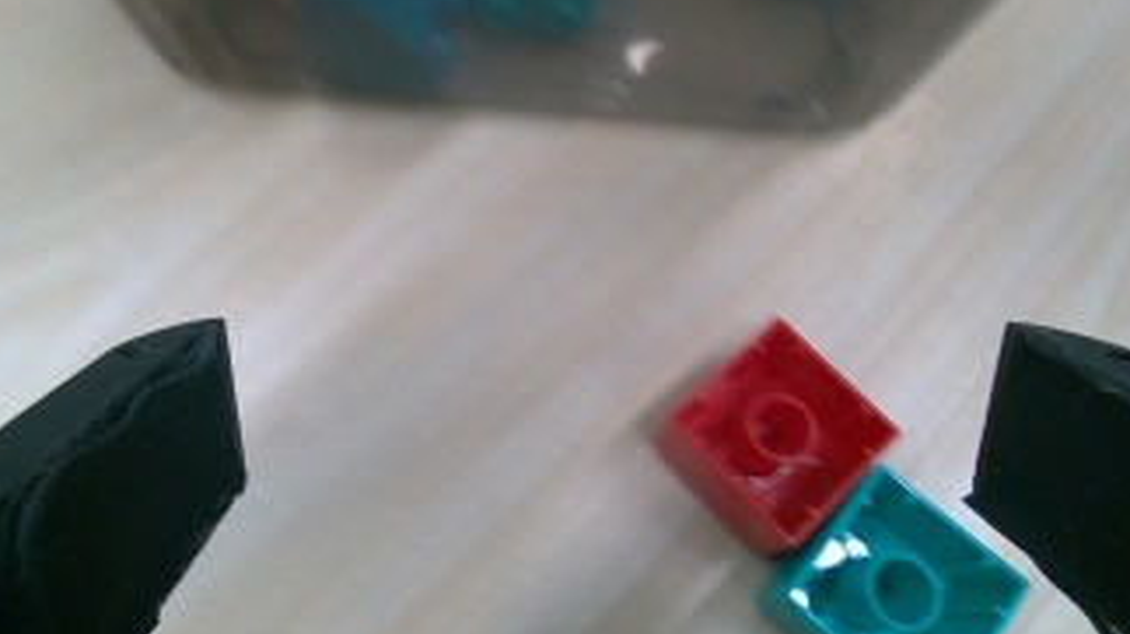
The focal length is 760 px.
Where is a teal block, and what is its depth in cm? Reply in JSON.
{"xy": [897, 586], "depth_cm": 13.6}
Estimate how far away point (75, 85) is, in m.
0.196
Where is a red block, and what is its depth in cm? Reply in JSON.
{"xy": [781, 429], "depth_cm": 14.7}
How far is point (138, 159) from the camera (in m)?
0.188
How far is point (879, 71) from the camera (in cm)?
16.7
